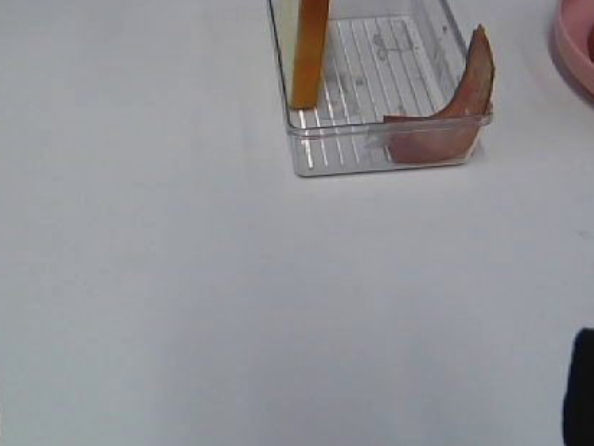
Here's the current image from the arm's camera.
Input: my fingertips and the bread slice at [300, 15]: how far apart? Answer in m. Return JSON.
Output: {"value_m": 0.378}
